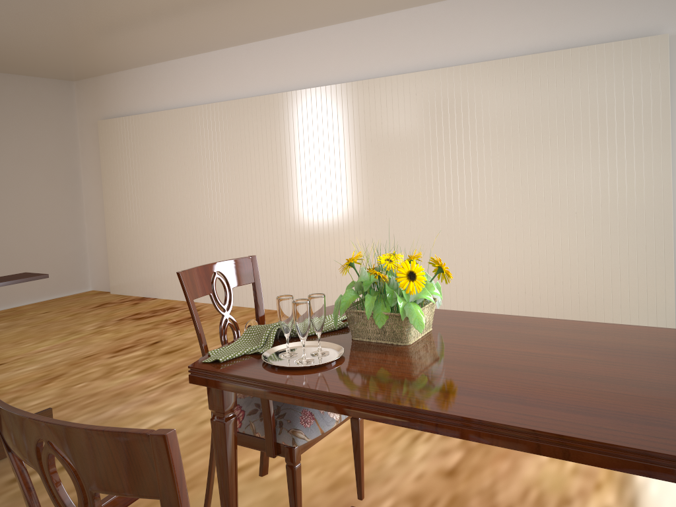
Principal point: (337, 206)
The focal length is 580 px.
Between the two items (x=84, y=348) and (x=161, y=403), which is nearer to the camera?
(x=161, y=403)

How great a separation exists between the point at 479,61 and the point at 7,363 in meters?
4.00

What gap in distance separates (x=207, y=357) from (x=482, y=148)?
124 inches

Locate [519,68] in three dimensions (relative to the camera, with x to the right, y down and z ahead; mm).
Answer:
(1247, -949, 4017)

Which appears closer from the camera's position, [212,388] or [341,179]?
[212,388]

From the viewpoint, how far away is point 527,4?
159 inches

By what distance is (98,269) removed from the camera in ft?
22.3

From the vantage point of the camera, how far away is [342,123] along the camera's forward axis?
4810 millimetres

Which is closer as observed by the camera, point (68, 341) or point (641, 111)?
point (641, 111)

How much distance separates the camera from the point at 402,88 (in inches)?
177

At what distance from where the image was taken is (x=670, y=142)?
11.7 ft

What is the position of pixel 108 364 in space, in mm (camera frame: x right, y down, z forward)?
(-1559, 1073, 3966)

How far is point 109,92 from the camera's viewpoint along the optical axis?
646 cm

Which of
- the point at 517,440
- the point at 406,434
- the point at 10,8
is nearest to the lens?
the point at 517,440

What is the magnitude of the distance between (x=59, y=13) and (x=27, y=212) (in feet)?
9.60

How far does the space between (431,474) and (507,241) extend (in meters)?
2.18

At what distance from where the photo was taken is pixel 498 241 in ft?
13.7

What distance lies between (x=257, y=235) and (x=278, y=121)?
1.07 m

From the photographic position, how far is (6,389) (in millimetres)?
3582

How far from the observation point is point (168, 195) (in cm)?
598

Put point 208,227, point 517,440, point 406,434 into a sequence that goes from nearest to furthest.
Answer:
point 517,440
point 406,434
point 208,227

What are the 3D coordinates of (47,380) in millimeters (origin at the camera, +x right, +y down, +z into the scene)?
(-1845, 1102, 3702)

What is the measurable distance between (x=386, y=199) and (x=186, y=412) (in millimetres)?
2279
